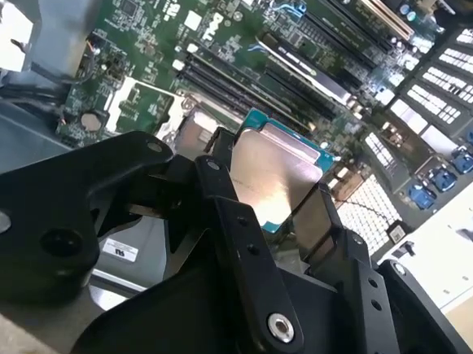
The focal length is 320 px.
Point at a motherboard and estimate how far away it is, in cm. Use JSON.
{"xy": [172, 28], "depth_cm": 30.0}
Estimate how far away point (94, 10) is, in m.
0.304
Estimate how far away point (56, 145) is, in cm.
35.0
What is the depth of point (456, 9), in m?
0.259
